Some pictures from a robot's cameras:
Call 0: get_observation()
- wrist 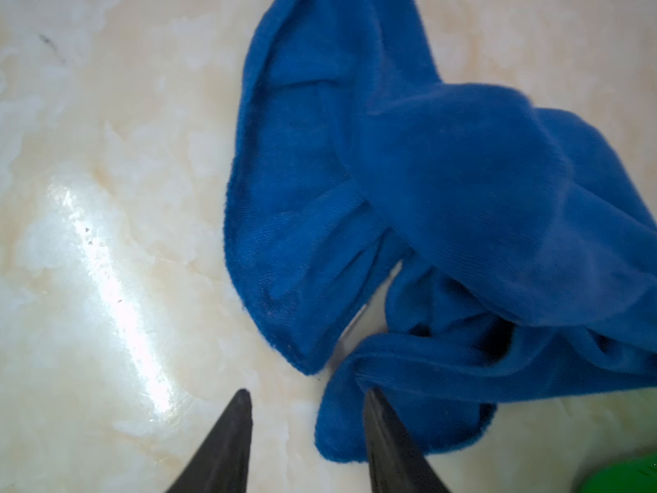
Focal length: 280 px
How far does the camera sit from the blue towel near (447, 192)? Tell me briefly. Approximately 11.7 centimetres.
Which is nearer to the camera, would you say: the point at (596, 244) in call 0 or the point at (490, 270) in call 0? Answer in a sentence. That's the point at (490, 270) in call 0.
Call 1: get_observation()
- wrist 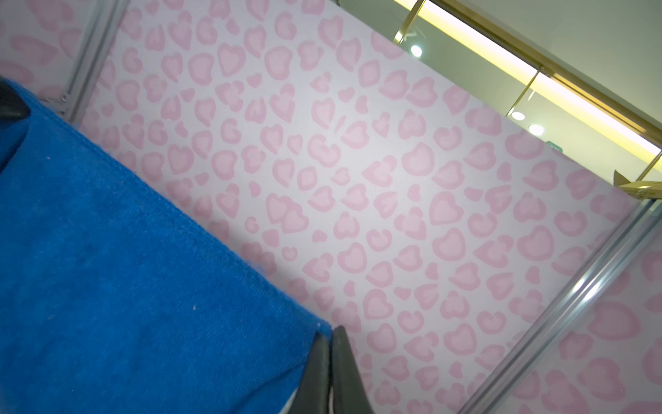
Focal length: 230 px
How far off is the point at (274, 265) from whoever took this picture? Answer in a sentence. It's 58.5 centimetres away.
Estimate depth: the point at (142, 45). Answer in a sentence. I'd say 56.9 centimetres.
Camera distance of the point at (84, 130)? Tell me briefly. 60.9 centimetres.
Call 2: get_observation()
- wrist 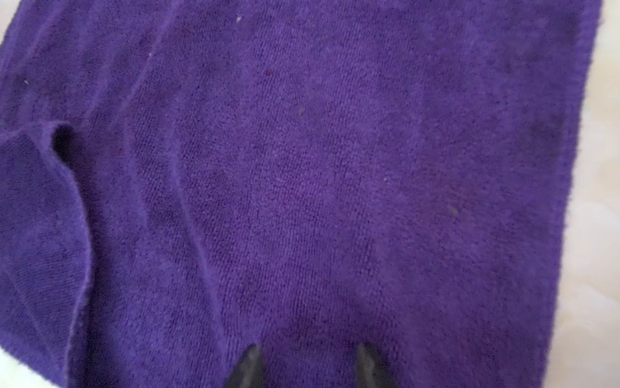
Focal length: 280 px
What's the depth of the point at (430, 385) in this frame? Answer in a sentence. It's roughly 9.1 centimetres from the lens.
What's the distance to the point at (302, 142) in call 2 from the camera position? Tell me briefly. 11.5 centimetres from the camera.
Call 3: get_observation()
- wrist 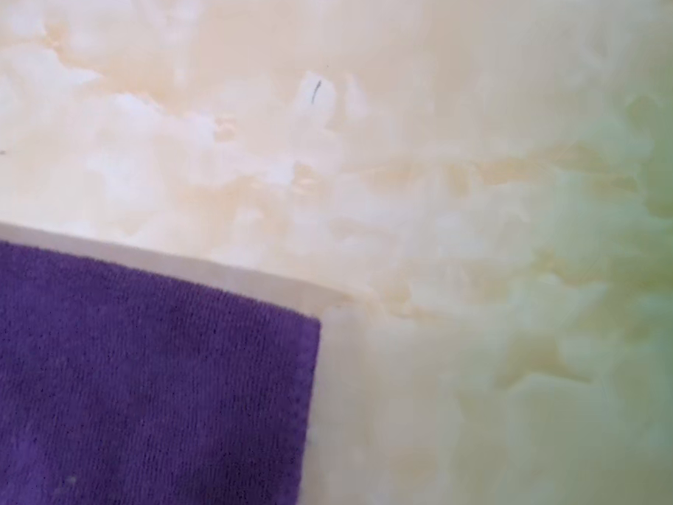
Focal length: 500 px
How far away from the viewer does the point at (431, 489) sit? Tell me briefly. Depth: 13.8 centimetres.
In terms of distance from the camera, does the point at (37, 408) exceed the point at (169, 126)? No.
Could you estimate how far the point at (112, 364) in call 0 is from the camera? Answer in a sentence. It's 13.6 centimetres away.
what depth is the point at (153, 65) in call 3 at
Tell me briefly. 16.0 centimetres, roughly.
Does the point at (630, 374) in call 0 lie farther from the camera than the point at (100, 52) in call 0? Yes.
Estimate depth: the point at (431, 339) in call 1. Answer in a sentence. It's roughly 54.4 centimetres from the lens.
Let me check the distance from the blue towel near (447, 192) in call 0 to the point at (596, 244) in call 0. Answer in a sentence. I get 9.9 centimetres.
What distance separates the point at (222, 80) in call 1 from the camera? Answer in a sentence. That's 55.9 centimetres.
